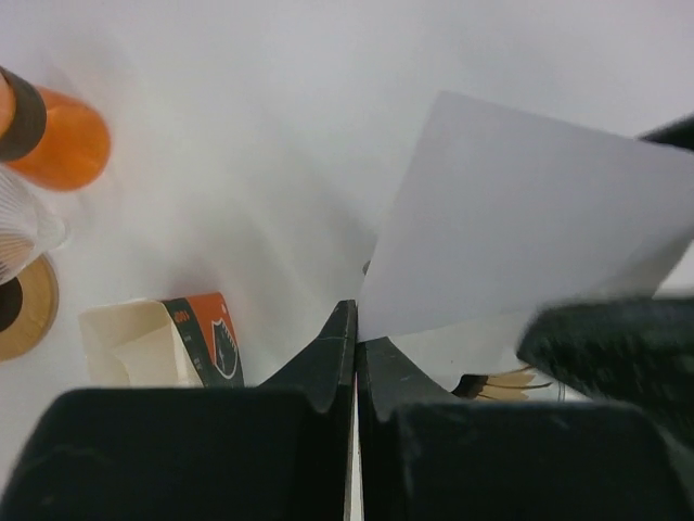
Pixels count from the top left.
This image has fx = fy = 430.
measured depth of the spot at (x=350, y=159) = 40.0 cm
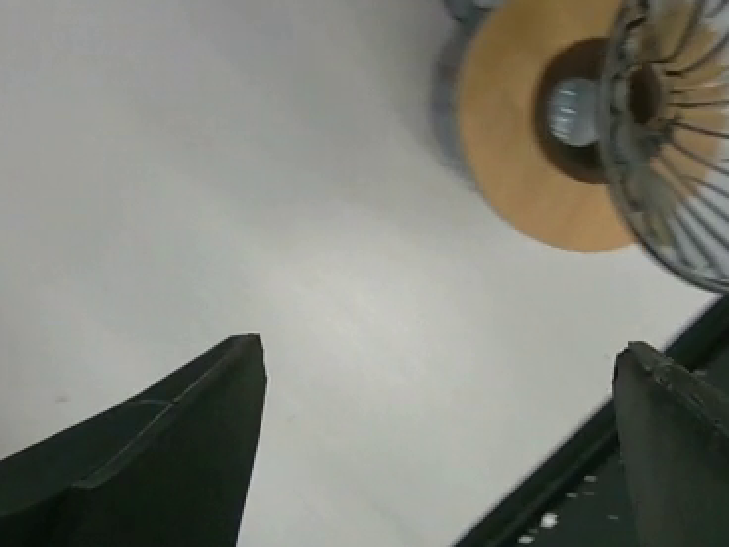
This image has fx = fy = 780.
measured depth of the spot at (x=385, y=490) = 45.0 cm
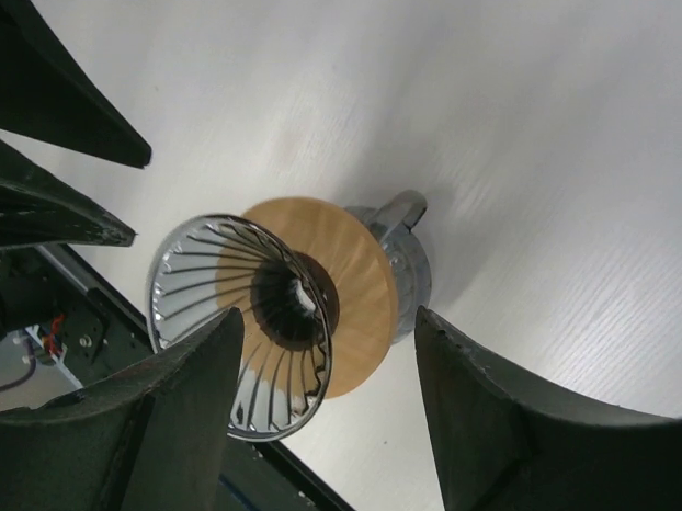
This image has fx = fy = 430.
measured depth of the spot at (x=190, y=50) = 38.3 cm
